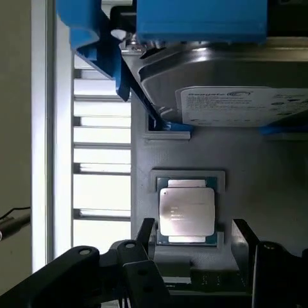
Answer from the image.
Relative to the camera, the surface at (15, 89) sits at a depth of 111.3 centimeters.
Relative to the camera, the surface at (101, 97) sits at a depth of 21.7 centimeters.
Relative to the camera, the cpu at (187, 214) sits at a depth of 19.0 centimeters.
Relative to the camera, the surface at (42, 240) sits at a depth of 22.6 centimeters.
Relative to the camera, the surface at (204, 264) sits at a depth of 20.4 centimeters.
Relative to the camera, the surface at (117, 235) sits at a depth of 22.0 centimeters.
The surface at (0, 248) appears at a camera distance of 114.6 centimeters.
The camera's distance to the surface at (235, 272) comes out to 20.1 centimeters.
